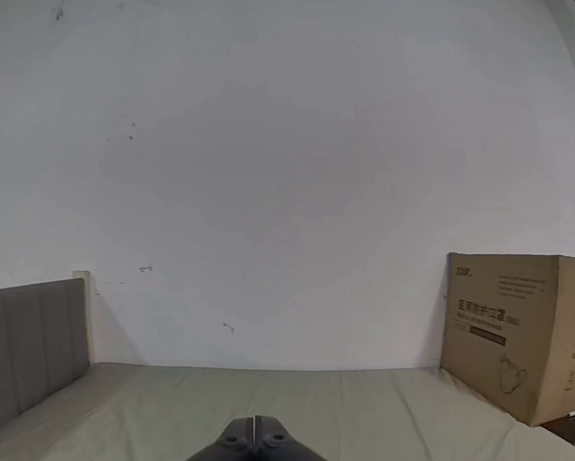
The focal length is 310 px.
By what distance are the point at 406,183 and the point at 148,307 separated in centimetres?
116.5

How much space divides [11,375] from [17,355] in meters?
0.060

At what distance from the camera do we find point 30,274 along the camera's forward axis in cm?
107.4

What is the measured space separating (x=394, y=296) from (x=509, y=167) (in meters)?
0.902

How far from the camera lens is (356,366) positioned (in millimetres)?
1171

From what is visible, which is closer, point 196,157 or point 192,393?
point 192,393

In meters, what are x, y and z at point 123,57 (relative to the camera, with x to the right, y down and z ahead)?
(-0.716, -0.841, 1.207)

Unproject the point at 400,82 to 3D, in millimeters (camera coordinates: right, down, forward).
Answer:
(516, -683, 1295)

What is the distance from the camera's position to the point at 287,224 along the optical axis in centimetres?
120.4

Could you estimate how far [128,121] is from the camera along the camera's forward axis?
1.180 metres

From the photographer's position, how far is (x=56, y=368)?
762 mm

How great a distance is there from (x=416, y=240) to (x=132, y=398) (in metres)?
1.211

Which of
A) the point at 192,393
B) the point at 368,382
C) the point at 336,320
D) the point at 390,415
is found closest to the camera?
the point at 390,415

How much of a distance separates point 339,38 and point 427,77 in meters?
0.435

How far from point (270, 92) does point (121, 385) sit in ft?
4.085

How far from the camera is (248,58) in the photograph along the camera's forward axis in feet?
4.093

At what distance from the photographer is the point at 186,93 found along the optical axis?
121.1cm

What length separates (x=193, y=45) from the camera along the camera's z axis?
4.057 ft

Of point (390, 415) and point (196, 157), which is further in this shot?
point (196, 157)

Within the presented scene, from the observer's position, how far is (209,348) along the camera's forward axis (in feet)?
3.701

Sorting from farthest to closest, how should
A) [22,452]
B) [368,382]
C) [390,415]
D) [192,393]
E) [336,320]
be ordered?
[336,320]
[368,382]
[192,393]
[390,415]
[22,452]

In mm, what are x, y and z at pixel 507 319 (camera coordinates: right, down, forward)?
(737, 250, 855)

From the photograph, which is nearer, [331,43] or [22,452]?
[22,452]
